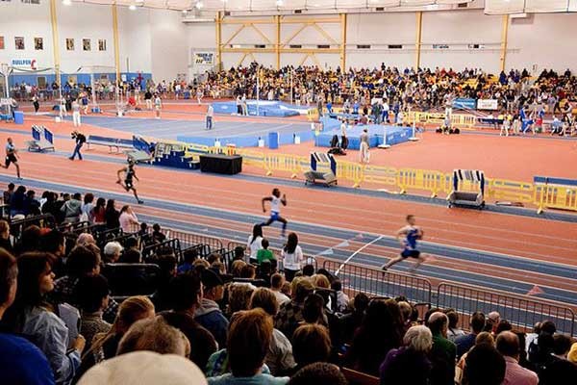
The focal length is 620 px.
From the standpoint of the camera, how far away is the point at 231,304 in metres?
6.84

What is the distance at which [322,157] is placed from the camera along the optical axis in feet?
83.3

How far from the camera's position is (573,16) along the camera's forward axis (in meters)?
51.2

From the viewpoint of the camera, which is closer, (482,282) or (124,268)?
(124,268)

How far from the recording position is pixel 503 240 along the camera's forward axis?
709 inches

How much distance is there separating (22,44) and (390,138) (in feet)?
128

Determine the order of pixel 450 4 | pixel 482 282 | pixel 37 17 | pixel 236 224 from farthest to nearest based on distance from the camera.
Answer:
1. pixel 37 17
2. pixel 450 4
3. pixel 236 224
4. pixel 482 282

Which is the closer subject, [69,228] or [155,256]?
[155,256]

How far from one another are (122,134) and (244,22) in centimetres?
3426

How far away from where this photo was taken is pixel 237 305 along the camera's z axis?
6.79 m

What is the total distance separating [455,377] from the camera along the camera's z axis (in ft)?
20.9

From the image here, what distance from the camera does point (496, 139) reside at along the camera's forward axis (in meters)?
39.1

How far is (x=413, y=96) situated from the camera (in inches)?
2168

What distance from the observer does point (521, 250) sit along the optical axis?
17.1 metres

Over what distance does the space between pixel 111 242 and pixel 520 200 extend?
51.9 feet

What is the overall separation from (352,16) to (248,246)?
172 ft

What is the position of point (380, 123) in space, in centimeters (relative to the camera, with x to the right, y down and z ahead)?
(664, -497, 4459)

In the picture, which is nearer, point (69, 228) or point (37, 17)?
point (69, 228)

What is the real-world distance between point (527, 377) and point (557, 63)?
53.0m

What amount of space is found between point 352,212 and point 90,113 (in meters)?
38.8

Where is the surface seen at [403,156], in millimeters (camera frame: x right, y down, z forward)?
(5893, -1849, 31609)

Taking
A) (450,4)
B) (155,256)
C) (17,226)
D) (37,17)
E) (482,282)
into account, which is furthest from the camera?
(37,17)

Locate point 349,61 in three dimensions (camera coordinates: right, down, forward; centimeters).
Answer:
(632, -1358, 6378)
